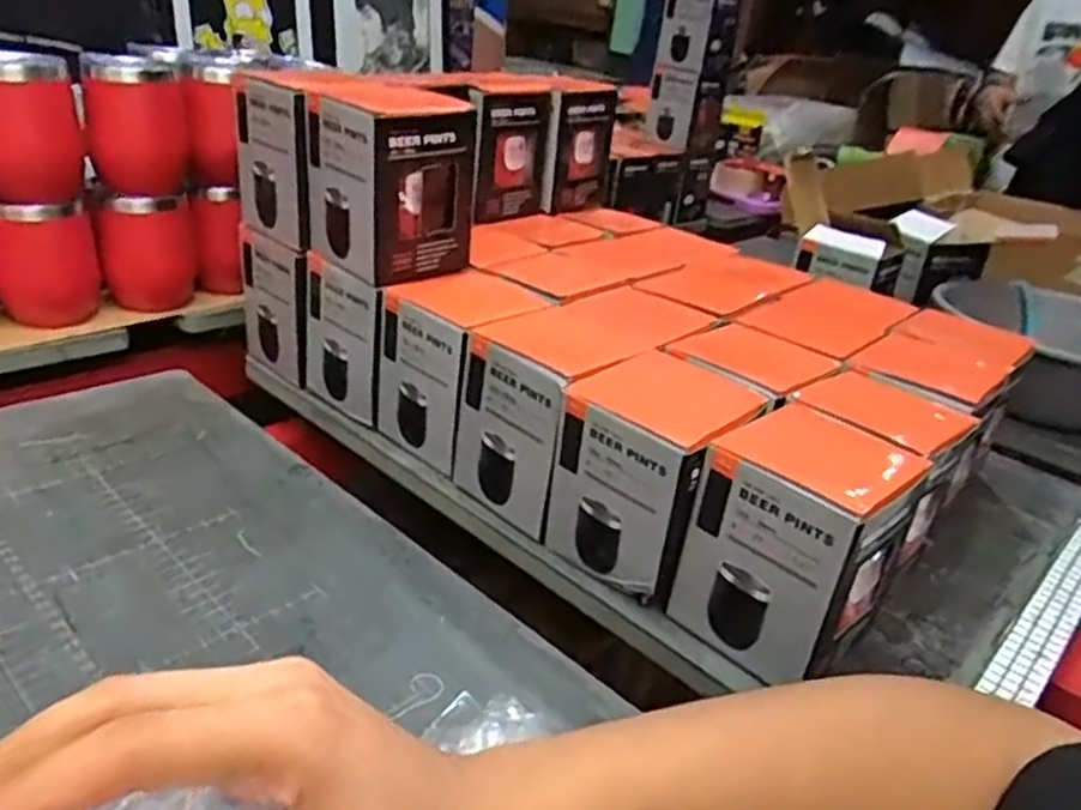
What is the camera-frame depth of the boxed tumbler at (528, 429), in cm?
58.5
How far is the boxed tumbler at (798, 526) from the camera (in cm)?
47.8
